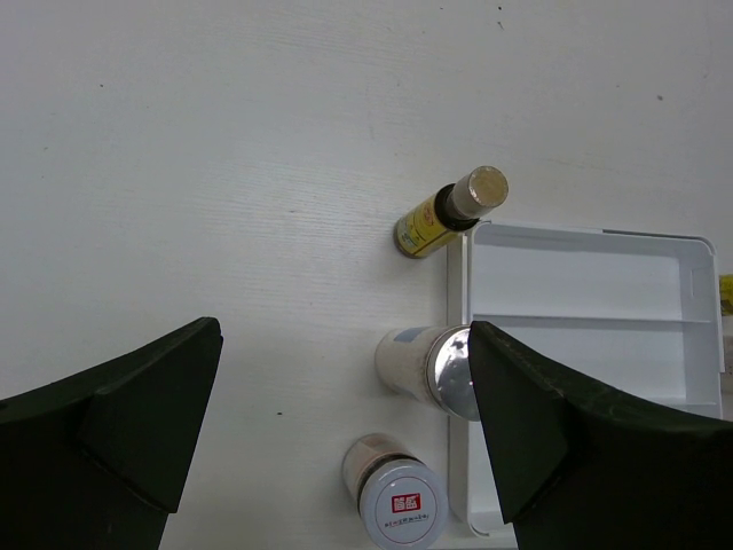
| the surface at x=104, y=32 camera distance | 40 centimeters |
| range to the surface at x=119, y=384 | 9 centimeters |
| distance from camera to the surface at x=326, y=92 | 43 centimeters |
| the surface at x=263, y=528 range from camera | 38 centimeters |
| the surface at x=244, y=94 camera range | 42 centimeters |
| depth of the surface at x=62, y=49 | 39 centimeters |
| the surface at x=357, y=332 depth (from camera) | 41 centimeters |
